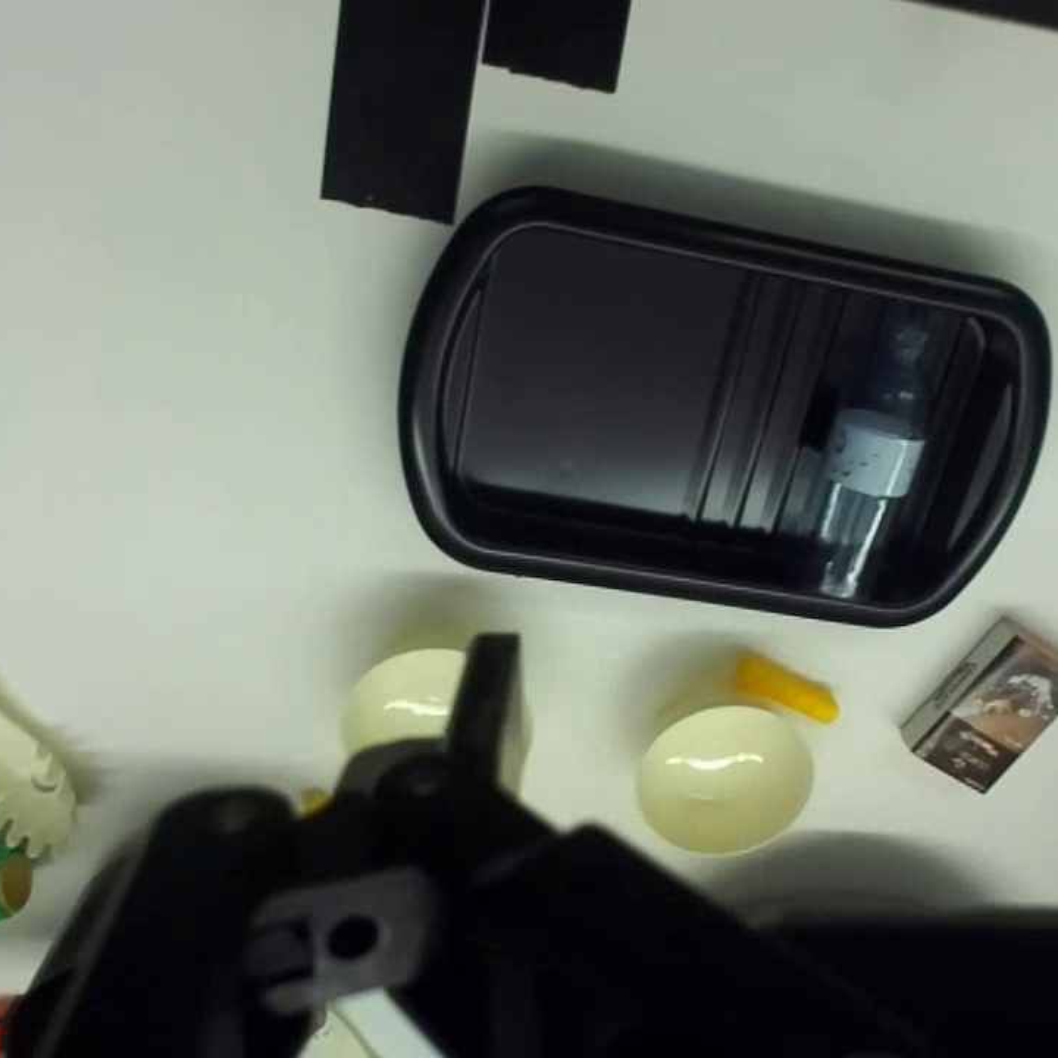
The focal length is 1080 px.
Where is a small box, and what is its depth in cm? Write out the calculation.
Position in the image: (994, 704)
Opposite edges: (936, 768), (1050, 643)
Size in the image = √((1050 - 936)² + (768 - 643)²) = 169 px
True size ≈ 7.9 cm
Depth = focal length × true size / size in the image = 1080 × 7.9 / 169 = 50.5 cm
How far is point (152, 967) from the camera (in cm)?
8.8
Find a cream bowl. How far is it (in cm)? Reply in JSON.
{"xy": [726, 779], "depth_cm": 50.5}
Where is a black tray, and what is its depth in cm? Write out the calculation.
Position in the image: (595, 382)
Opposite edges: (403, 355), (1031, 481)
Size in the image = √((1031 - 403)² + (481 - 355)²) = 641 px
True size ≈ 24.8 cm
Depth = focal length × true size / size in the image = 1080 × 24.8 / 641 = 41.8 cm
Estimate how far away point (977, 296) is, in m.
0.401
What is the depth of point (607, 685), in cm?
50.2
